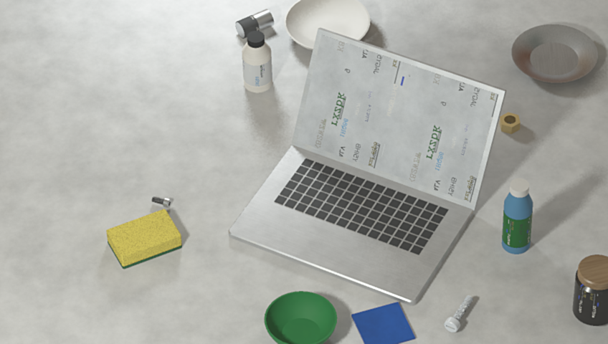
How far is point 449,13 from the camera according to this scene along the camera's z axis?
13.320 ft

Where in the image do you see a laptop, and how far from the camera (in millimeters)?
[376, 168], 3765 millimeters

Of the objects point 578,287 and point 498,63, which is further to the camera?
point 498,63

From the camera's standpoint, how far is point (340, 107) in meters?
3.770

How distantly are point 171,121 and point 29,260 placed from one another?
38.0 centimetres

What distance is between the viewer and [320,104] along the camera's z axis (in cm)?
378.3

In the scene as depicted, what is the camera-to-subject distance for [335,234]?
12.062ft

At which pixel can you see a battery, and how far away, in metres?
(254, 23), 4.011 metres

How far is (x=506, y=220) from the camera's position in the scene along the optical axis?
3610 millimetres

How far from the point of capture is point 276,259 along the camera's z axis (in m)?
3.659

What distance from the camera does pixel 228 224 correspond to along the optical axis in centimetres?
371.4

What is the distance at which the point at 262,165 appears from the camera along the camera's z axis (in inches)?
149.82

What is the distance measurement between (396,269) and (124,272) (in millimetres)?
435

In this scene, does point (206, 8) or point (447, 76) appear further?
point (206, 8)

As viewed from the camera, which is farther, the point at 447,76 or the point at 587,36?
the point at 587,36

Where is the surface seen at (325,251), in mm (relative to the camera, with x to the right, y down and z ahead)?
(35, 127, 3652)

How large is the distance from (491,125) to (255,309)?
19.03 inches

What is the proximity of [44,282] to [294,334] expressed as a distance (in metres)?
0.417

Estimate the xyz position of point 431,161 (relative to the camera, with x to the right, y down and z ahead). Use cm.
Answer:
(20.8, -1.7, 372.1)
